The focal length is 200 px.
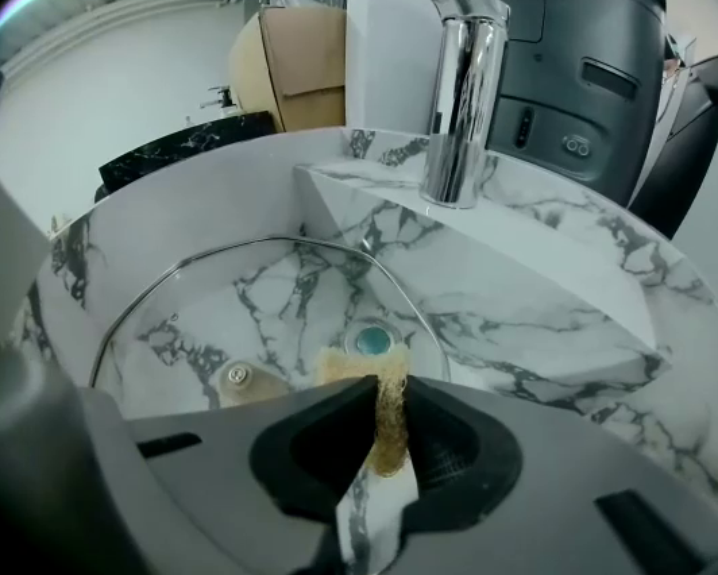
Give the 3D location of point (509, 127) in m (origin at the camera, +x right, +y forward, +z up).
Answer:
(0.302, 0.282, 0.333)

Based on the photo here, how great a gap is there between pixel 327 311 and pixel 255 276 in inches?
4.99

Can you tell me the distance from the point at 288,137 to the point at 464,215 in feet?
0.738

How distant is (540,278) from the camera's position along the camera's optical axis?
0.084 metres

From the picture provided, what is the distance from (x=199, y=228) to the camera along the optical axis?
0.673 ft

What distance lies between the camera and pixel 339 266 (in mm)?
276

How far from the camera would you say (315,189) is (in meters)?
0.223

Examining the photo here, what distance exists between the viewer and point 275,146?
20.9 centimetres

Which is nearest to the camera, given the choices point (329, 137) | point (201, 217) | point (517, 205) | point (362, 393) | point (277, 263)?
point (362, 393)

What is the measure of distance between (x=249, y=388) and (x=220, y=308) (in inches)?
5.43

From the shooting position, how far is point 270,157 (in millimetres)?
213

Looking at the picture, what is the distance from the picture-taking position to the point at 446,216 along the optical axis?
0.413 feet

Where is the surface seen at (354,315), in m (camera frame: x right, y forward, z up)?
(-0.006, 0.229, -0.031)

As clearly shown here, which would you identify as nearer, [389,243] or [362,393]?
[362,393]

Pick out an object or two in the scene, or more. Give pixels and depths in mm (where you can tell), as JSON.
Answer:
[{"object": "faucet", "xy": [460, 92], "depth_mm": 86}, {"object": "teal drain", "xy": [375, 340], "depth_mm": 206}, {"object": "glass pot lid", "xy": [212, 308]}]

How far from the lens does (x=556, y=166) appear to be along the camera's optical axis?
0.254 metres

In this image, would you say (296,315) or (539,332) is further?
(296,315)

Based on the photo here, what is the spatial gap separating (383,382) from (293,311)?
0.524 ft
